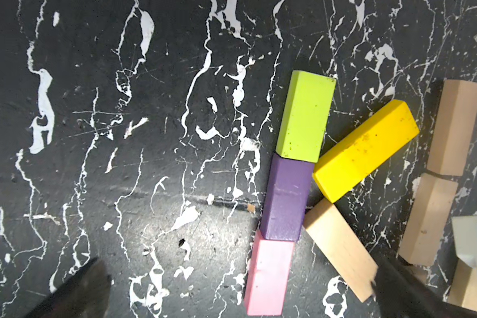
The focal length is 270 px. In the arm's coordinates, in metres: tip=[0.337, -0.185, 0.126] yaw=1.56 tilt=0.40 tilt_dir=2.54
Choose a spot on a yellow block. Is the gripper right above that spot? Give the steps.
Yellow block: at (358, 154)
Spot straight below the gripper: (211, 168)
Error right in the picture: about 0.112 m
Error up in the picture: about 0.008 m
Picture right, in the arm's axes = (cos(yaw), sin(yaw)) = (cos(1.56), sin(1.56)) = (0.011, 1.000)
Picture up, in the arm's axes = (-sin(yaw), cos(yaw)) = (-1.000, 0.011)
Move = error right * picture right + error up * picture up = 0.112 * (0.011, 1.000) + 0.008 * (-1.000, 0.011) = (-0.007, 0.112) m
Goal = tip + move = (0.337, -0.185) + (-0.007, 0.112) = (0.330, -0.073) m
Length of the move = sqrt((-0.007)^2 + 0.112^2) = 0.112 m
Lined up (within 0.02 m)? 0.112 >= 0.02, so no
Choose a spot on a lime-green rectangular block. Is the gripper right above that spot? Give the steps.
Lime-green rectangular block: at (309, 96)
Spot straight below the gripper: (211, 168)
Error right in the picture: about 0.069 m
Error up in the picture: about 0.051 m
Picture right, in the arm's axes = (cos(yaw), sin(yaw)) = (cos(1.56), sin(1.56)) = (0.011, 1.000)
Picture up, in the arm's axes = (-sin(yaw), cos(yaw)) = (-1.000, 0.011)
Move = error right * picture right + error up * picture up = 0.069 * (0.011, 1.000) + 0.051 * (-1.000, 0.011) = (-0.050, 0.070) m
Goal = tip + move = (0.337, -0.185) + (-0.050, 0.070) = (0.287, -0.115) m
Length of the move = sqrt((-0.050)^2 + 0.070^2) = 0.086 m
Lined up (within 0.02 m)? 0.086 >= 0.02, so no
